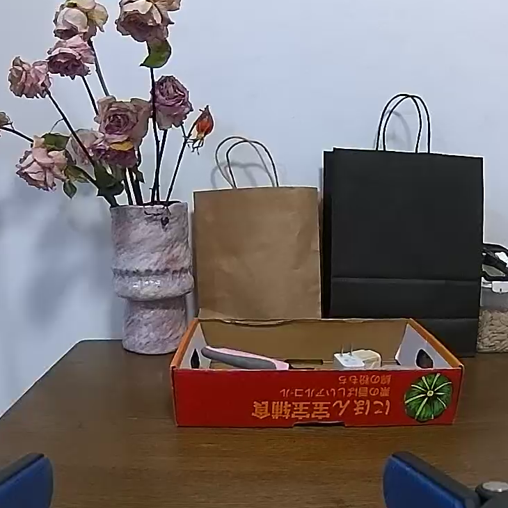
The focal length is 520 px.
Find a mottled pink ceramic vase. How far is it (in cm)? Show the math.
Location: (154, 280)
Opposite edges: (113, 281), (192, 276)
Size in the image = √((192 − 113)² + (281 − 276)²) = 79 px
Physical size ≈ 12.4 cm
Depth = focal length × physical size / size in the image = 520 × 12.4 / 79 = 81.6 cm
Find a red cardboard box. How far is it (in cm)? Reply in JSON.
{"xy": [417, 384], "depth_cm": 54.0}
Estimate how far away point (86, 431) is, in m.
0.566
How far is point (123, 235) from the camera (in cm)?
78.0
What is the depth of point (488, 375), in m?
0.697
